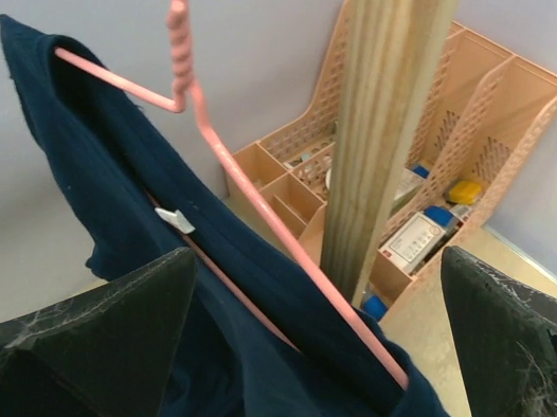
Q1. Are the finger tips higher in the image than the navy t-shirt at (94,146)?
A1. no

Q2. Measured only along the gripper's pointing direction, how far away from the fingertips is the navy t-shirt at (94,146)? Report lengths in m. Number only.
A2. 0.082

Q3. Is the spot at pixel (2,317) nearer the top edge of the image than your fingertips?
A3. no

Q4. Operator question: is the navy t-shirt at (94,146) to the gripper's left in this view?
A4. yes

